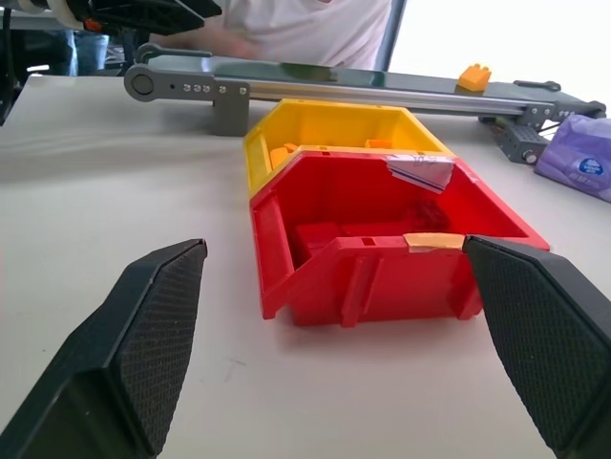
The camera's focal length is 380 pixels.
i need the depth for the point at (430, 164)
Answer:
Maybe 11.9 inches.
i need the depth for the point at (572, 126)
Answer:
Maybe 19.4 inches.
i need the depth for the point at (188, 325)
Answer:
Maybe 3.4 inches.
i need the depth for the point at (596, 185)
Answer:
Maybe 18.2 inches.
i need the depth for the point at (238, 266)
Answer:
Maybe 11.2 inches.
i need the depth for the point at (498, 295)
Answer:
Maybe 3.4 inches.
